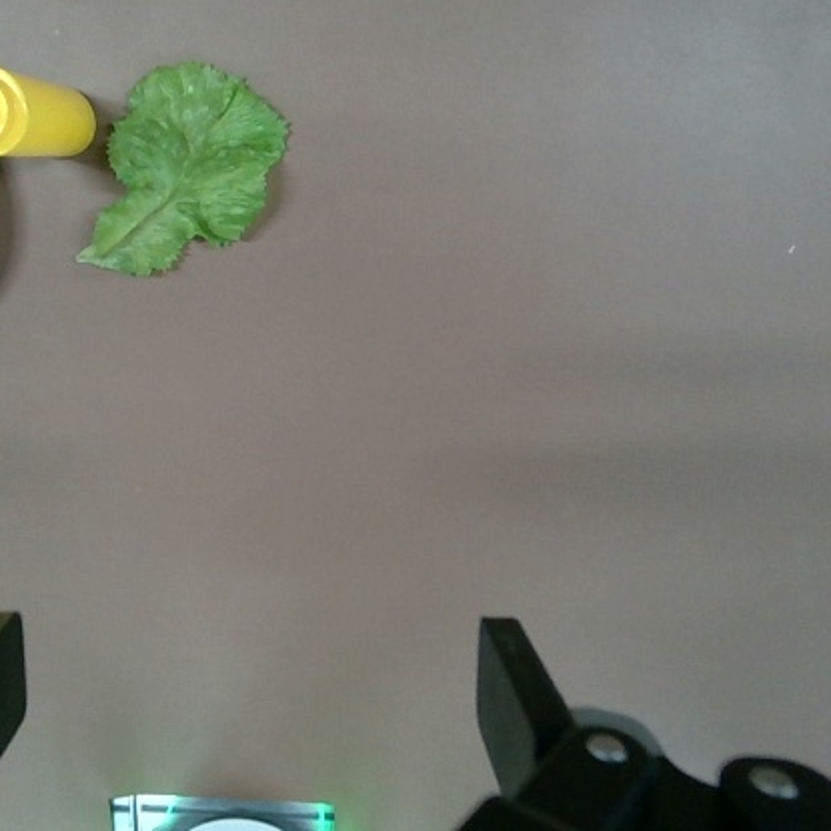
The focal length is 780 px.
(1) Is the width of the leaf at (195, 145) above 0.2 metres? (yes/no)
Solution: no
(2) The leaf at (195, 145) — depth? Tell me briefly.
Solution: The leaf at (195, 145) has a depth from the camera of 52.5 centimetres.
